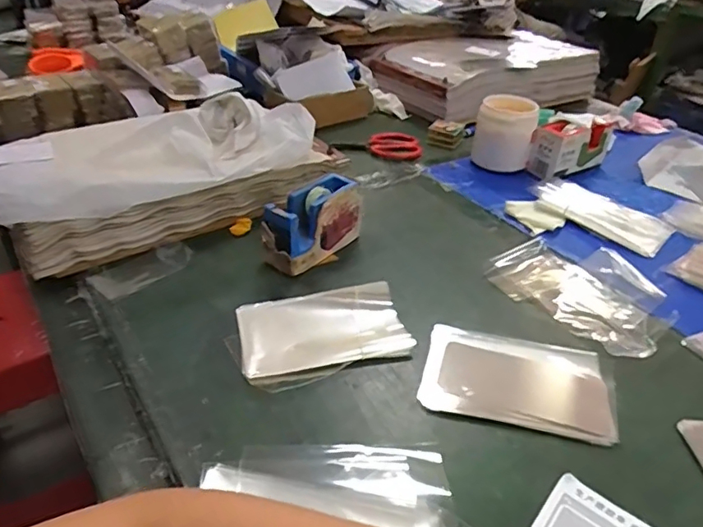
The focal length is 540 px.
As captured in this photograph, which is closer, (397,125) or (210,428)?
(210,428)

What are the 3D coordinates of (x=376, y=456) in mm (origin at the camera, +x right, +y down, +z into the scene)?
(21, 159, 445)

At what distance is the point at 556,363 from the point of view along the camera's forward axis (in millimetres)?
533

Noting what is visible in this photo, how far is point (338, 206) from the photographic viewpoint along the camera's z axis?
663 mm

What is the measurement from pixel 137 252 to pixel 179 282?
84 millimetres

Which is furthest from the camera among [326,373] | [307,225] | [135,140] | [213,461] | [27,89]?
[27,89]

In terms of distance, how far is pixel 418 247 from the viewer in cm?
70.5

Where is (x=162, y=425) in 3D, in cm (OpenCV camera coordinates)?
(-16.4, 14.1, 46.8)

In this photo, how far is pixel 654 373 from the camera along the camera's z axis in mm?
539

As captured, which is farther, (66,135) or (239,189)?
(66,135)

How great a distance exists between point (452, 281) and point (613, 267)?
0.706 feet

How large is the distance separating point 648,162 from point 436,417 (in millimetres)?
693

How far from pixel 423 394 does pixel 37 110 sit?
83.8 cm

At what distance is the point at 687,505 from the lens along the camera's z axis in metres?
0.428

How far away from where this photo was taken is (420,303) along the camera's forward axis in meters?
0.617

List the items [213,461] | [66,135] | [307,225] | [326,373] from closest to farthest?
[213,461]
[326,373]
[307,225]
[66,135]

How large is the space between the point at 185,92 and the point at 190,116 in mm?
250

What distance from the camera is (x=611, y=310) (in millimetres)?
616

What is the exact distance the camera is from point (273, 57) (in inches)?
41.64

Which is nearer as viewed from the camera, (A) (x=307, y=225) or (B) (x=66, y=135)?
(A) (x=307, y=225)

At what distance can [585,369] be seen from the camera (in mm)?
533

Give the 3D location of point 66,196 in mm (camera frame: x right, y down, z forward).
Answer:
(-321, -76, 610)

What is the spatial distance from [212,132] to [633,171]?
2.298 ft
